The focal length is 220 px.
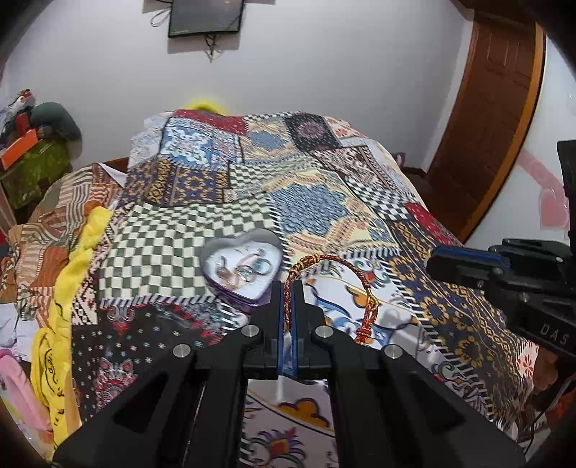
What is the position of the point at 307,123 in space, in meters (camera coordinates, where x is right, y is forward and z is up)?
(0.068, 0.715, 0.385)

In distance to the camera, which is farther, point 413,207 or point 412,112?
point 412,112

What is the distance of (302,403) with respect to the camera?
5.16 inches

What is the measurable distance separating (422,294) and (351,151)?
53.0cm

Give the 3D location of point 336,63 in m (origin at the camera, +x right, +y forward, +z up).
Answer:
(0.307, 1.099, 1.088)

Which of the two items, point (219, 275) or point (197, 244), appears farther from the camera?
point (197, 244)

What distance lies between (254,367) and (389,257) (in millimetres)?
252

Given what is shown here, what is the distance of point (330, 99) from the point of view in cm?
128.8

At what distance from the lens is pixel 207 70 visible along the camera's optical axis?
0.955 metres

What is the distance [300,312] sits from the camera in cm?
9.3

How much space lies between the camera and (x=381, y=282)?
0.234 meters

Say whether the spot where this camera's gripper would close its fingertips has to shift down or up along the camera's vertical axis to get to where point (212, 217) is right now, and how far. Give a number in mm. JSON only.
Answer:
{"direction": "up", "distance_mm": 58}

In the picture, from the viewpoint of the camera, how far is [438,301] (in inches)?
8.47

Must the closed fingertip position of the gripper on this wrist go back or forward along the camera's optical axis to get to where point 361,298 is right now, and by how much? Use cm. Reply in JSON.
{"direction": "forward", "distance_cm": 8.3}

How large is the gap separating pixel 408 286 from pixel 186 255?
0.283 metres

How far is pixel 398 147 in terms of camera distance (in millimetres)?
1717

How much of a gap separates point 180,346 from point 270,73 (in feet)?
4.649

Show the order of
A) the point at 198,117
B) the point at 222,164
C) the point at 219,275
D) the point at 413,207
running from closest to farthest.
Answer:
the point at 219,275 < the point at 413,207 < the point at 222,164 < the point at 198,117

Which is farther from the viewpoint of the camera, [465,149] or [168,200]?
[465,149]

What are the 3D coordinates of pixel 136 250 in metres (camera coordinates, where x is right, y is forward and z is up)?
(-0.206, 0.248, -0.025)

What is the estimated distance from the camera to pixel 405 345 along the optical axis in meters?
0.169

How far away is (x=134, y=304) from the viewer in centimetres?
20.7

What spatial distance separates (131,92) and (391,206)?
4.736 ft

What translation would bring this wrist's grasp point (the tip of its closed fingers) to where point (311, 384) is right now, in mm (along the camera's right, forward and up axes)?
(19, 14, -86)

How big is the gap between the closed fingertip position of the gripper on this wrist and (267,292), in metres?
0.095

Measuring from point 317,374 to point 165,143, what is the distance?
20.44 inches

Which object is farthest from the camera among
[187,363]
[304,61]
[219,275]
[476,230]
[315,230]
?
[304,61]
